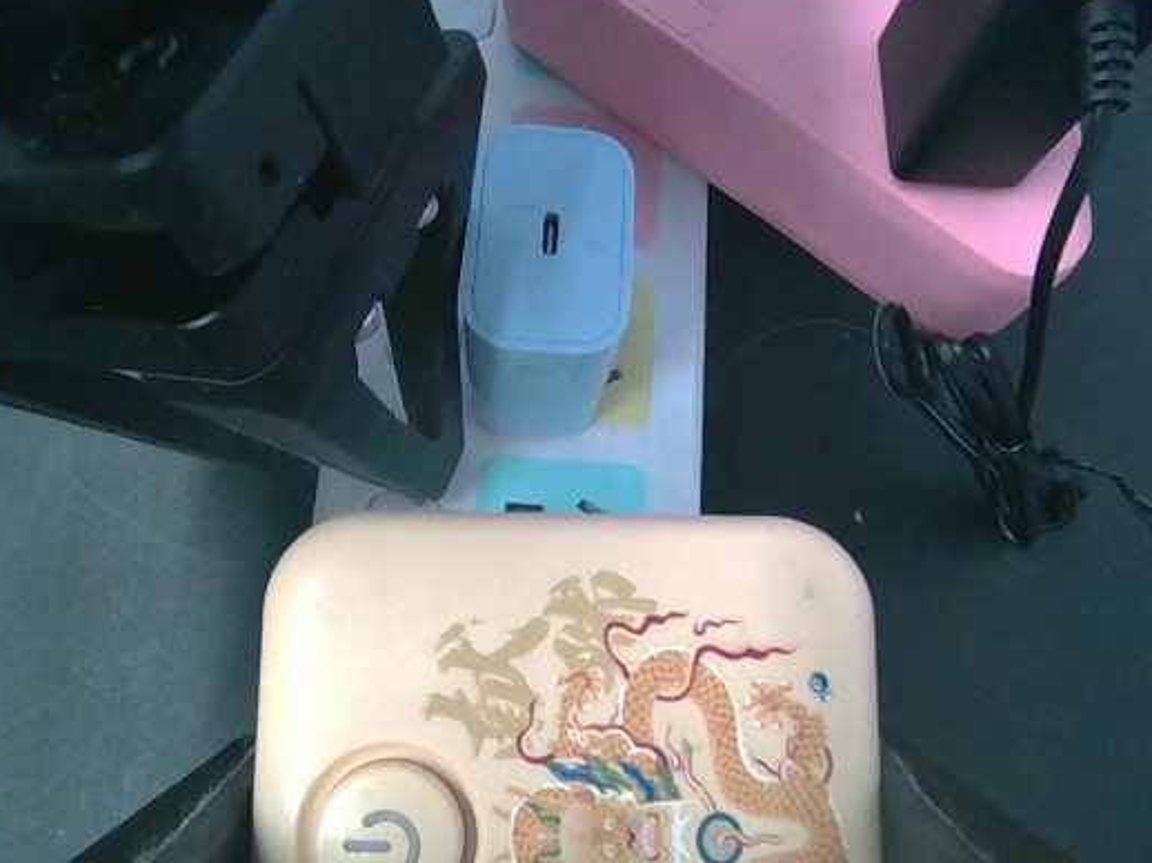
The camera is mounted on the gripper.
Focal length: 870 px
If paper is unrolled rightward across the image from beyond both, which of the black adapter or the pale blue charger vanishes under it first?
the pale blue charger

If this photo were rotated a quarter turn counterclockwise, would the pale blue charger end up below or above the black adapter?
below

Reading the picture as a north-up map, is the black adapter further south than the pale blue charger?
no

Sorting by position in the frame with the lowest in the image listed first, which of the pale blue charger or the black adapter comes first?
the pale blue charger

